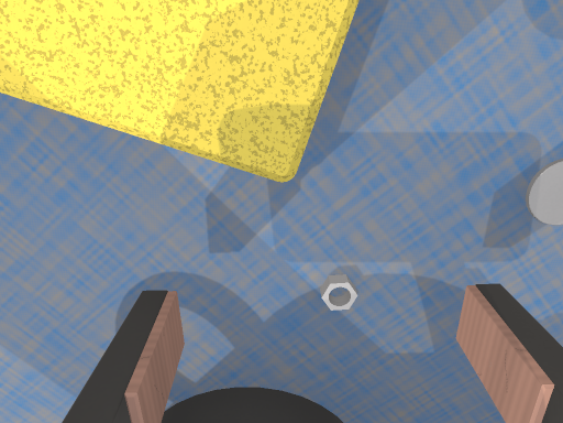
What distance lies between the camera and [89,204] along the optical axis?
4.55 inches

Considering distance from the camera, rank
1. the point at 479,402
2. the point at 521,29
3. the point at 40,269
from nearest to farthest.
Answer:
the point at 521,29 < the point at 40,269 < the point at 479,402

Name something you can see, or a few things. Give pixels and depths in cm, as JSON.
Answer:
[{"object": "coin", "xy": [547, 194], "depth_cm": 11.4}, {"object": "nut", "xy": [338, 300], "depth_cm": 12.6}]

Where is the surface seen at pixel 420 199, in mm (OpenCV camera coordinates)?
(40, -3, 116)

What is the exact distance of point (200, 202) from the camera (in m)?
0.116

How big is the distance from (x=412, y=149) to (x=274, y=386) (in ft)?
0.307

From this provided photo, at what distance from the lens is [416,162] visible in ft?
0.367

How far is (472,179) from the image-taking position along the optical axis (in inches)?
4.48

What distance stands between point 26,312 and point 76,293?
0.019 meters

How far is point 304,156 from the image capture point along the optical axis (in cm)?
11.1

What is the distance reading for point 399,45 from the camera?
0.330 ft

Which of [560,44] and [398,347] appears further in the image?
[398,347]

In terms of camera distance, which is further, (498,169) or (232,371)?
(232,371)

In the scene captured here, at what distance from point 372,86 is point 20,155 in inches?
3.84

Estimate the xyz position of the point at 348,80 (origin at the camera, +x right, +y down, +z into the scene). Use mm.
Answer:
(17, -34, 104)

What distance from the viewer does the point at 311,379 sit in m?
0.140

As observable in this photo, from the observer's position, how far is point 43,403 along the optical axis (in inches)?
5.65
